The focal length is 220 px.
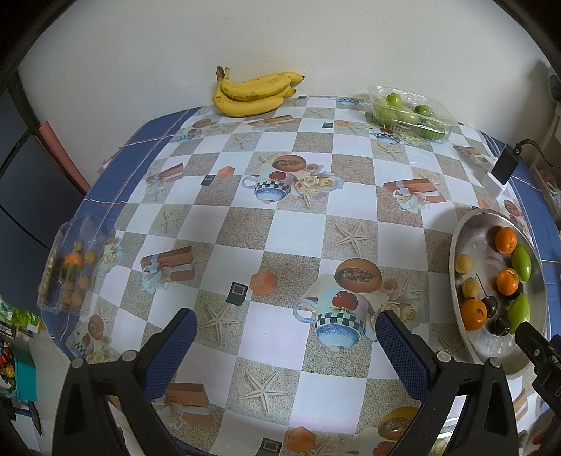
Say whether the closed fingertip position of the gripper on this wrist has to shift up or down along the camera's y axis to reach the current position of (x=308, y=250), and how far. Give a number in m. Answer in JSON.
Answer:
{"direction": "up", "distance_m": 0.031}

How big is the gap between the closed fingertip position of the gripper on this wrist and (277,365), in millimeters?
100

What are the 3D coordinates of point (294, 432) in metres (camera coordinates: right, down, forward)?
(0.009, 0.179, 0.151)

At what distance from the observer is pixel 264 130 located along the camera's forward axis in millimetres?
374

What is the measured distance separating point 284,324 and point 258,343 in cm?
3.3

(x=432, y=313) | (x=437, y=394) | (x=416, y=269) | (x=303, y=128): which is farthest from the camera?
(x=303, y=128)

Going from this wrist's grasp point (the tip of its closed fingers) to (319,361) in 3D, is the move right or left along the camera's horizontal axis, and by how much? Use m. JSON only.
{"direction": "right", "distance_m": 0.034}

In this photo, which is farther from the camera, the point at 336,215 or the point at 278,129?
the point at 278,129

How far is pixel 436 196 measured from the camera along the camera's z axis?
25.9cm

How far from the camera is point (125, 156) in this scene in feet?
1.465

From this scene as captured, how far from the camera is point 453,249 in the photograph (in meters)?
0.186

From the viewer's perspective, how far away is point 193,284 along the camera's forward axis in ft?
0.791

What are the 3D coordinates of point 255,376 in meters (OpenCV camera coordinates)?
(-0.029, 0.128, 0.185)

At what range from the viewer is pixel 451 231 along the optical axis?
0.754 ft

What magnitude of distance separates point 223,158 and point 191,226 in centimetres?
14.3

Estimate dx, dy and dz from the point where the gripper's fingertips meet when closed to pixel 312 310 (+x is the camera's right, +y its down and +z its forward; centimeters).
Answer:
(2.8, 3.0, 8.1)

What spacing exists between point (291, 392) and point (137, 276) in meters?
0.254

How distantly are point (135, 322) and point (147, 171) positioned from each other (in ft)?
1.049

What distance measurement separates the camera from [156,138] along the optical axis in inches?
17.88

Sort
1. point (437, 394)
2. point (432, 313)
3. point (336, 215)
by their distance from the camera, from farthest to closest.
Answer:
point (336, 215) > point (432, 313) > point (437, 394)

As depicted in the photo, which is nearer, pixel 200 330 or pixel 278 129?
pixel 200 330

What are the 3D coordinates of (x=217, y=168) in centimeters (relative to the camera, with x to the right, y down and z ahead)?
(-11.4, -13.4, 33.7)

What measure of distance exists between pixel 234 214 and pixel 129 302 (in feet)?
0.655

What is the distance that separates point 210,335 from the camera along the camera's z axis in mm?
210

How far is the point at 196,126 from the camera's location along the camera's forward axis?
1.422 ft

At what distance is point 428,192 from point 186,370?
0.396 metres
